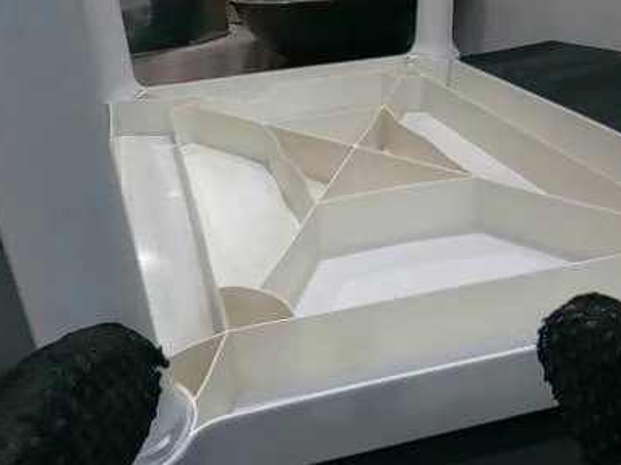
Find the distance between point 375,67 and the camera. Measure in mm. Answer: ~693 millimeters.
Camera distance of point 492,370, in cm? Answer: ~22.1 centimeters.
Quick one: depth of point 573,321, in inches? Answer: ~3.8 inches.
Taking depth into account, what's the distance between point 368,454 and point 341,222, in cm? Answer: ~14.4 centimeters.
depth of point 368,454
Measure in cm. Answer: ~24.4 centimeters.
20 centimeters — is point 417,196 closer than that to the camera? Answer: No.
